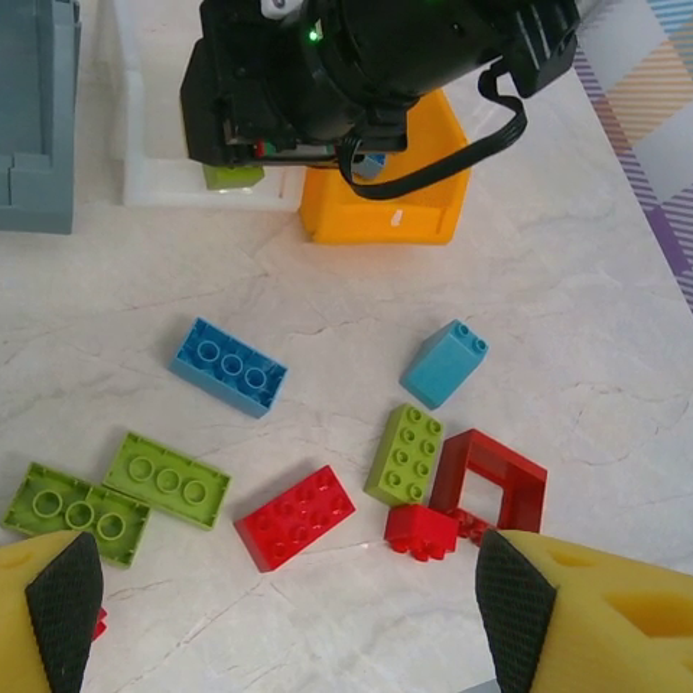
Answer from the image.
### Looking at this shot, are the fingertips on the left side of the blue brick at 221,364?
no

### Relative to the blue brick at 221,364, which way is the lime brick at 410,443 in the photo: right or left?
right

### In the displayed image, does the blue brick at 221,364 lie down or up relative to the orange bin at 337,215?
down

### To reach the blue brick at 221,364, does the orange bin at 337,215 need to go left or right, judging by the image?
left

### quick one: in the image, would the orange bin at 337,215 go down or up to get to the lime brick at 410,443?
down

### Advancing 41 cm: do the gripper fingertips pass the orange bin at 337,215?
yes

